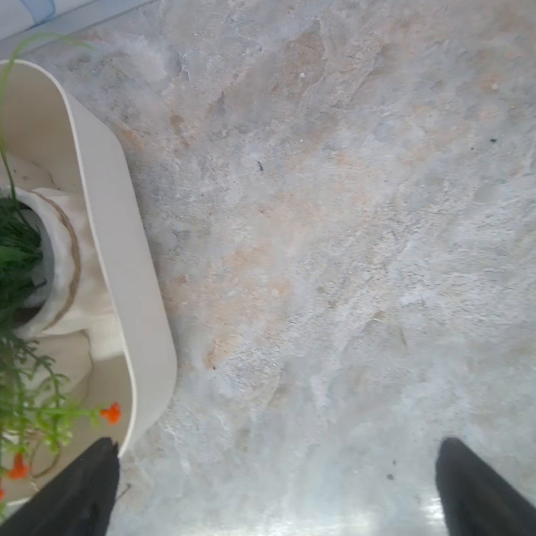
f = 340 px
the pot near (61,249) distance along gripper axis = 116mm
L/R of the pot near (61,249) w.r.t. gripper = Left
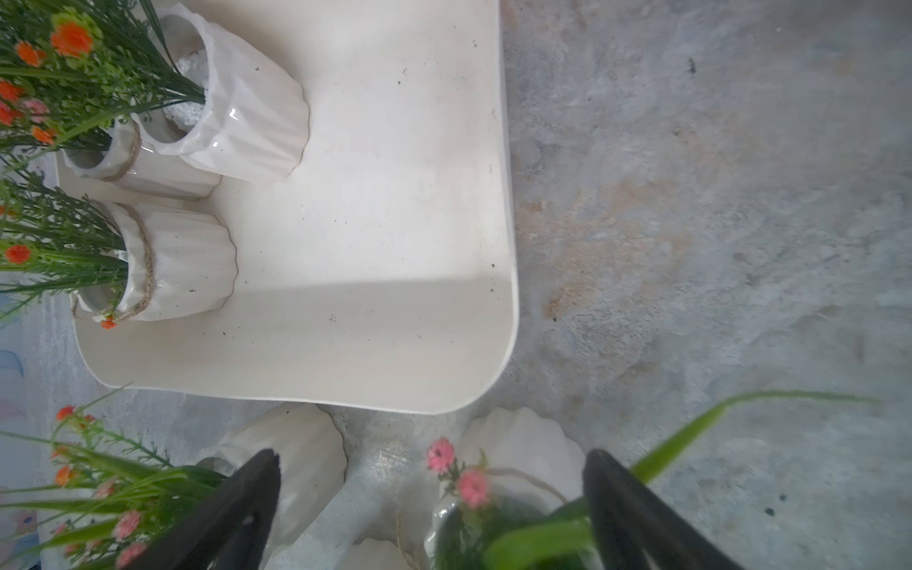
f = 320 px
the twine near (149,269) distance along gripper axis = 146mm
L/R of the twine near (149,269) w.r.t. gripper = Left
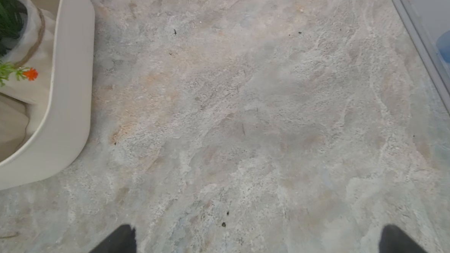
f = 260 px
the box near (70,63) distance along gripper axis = 197mm
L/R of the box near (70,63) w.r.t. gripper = Left
